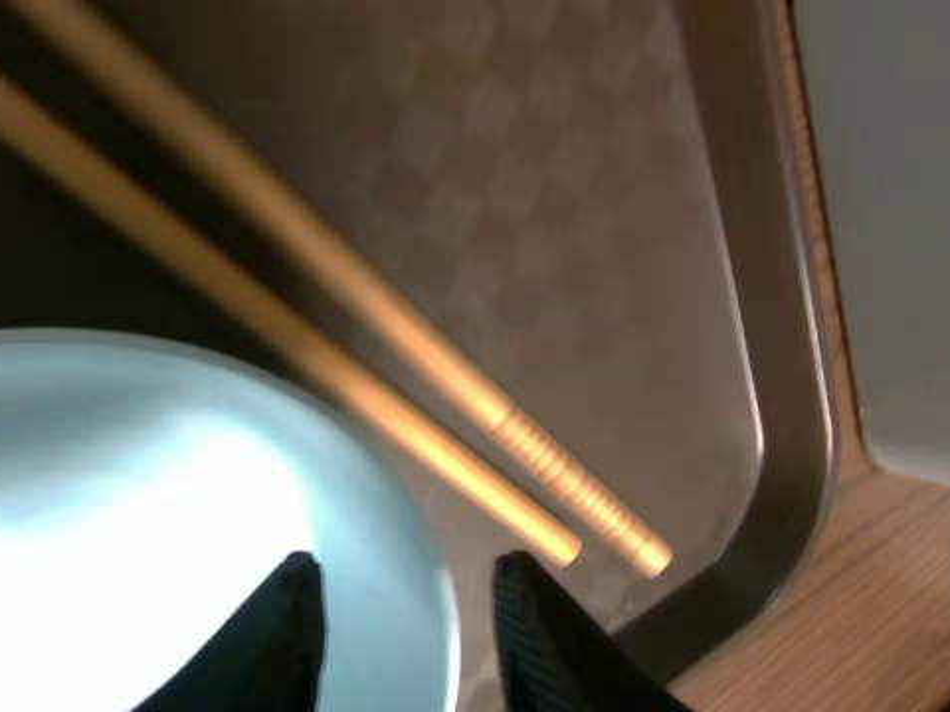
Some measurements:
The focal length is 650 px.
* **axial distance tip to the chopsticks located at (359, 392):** 5.3 cm
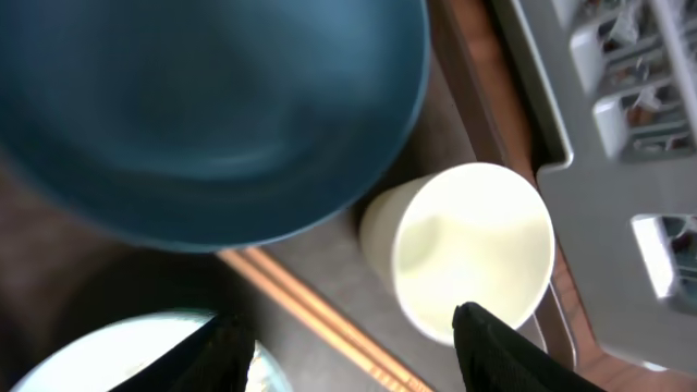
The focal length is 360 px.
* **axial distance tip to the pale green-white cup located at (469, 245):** 8.9 cm
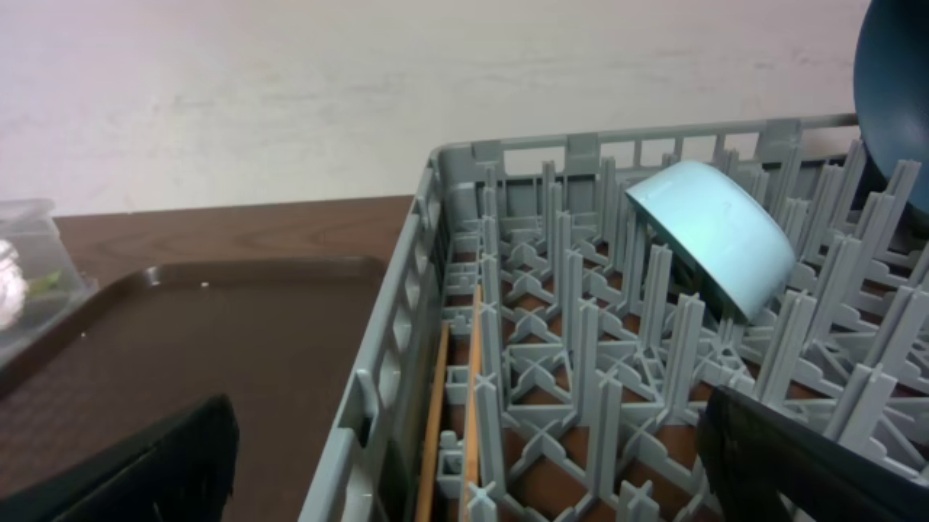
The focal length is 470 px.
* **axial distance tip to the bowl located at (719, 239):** 18.4 cm
